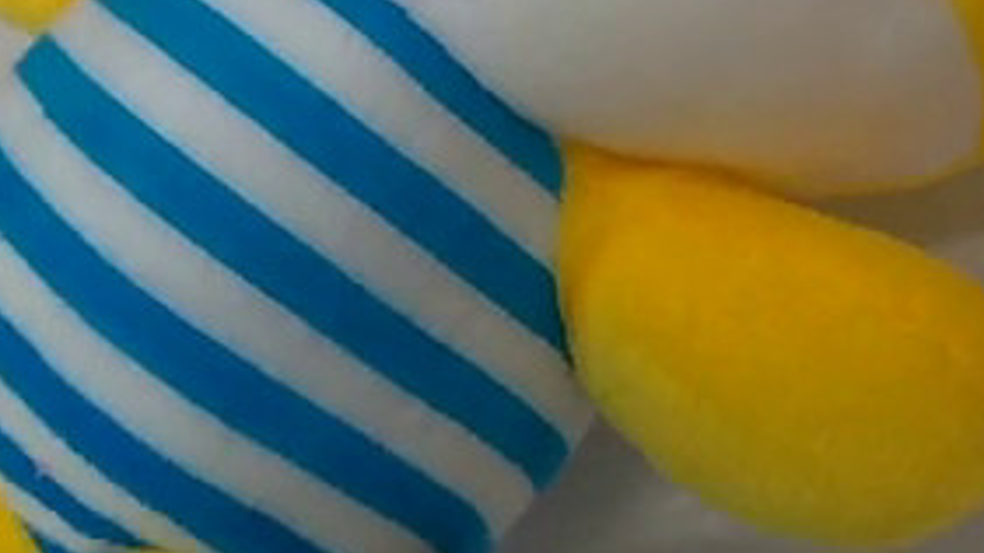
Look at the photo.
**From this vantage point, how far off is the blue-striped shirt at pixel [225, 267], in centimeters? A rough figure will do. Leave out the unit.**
12

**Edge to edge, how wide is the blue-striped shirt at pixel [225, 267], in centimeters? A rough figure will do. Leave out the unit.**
6

